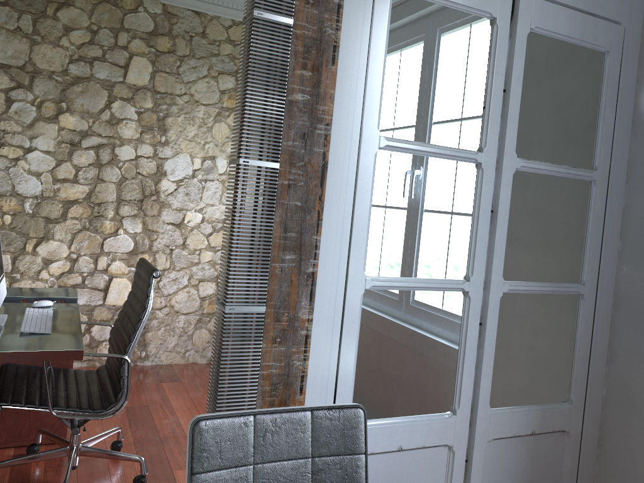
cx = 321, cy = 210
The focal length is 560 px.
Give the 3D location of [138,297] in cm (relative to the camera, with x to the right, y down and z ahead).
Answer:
(-87, 41, 264)

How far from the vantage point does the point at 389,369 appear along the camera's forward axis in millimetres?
1763

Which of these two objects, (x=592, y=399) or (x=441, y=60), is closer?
(x=441, y=60)

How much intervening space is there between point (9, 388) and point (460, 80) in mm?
2193

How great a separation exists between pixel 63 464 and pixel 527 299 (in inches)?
91.1

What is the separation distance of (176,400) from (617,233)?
284 centimetres

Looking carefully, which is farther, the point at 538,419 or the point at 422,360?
the point at 538,419

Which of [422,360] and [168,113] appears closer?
[422,360]

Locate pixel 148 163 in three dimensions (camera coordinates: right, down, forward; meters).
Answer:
(-1.33, -0.36, 4.25)

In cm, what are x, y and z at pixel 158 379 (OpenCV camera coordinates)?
(-118, 122, 403)

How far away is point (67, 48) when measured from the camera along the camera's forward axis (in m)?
3.98

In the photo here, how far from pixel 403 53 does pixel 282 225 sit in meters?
0.66

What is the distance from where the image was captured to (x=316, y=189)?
1599mm

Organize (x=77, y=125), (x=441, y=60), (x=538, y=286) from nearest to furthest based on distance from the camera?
1. (x=441, y=60)
2. (x=538, y=286)
3. (x=77, y=125)

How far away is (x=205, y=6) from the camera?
4.32 m

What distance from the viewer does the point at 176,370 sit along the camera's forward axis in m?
4.26

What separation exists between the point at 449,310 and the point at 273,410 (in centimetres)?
80

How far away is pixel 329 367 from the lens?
1.66 meters

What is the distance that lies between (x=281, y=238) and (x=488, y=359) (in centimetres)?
89

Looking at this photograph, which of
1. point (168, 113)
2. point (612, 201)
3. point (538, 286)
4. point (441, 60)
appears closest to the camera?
point (441, 60)

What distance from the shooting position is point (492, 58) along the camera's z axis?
186 cm

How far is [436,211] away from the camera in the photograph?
1804 mm

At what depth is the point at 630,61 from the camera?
6.99 feet
